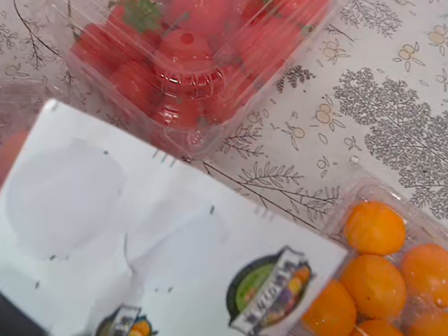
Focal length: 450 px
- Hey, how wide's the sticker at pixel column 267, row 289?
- Best guess: 2 cm.
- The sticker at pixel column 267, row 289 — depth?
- About 10 cm from the camera.
